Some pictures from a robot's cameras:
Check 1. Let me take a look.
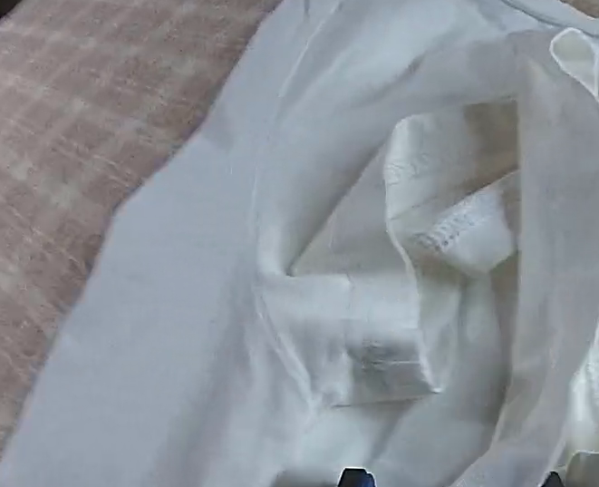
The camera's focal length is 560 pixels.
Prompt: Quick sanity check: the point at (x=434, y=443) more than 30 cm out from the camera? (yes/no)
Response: No

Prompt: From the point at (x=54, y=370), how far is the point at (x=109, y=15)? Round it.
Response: 22 cm

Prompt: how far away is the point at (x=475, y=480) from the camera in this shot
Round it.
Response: 10 cm

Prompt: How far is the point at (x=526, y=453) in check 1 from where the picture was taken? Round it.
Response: 10 cm

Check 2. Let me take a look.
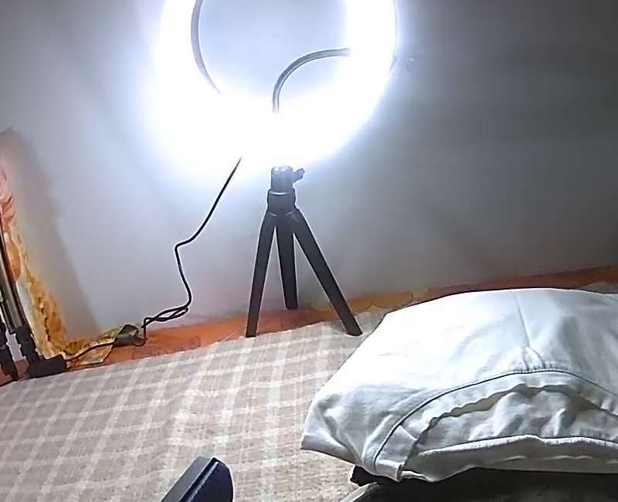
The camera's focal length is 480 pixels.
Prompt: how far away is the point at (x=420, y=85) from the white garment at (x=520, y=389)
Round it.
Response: 41 cm

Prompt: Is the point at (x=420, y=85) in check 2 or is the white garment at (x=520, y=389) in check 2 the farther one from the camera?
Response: The point at (x=420, y=85) in check 2

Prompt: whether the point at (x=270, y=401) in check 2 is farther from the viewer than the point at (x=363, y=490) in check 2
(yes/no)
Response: Yes

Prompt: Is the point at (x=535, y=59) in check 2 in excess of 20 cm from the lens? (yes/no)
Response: Yes

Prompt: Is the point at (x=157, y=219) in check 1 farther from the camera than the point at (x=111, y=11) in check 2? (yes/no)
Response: No

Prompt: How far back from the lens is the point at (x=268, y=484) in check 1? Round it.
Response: 12 cm

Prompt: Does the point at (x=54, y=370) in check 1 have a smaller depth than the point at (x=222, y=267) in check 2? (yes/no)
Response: Yes

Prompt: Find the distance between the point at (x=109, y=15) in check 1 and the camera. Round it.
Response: 30 cm

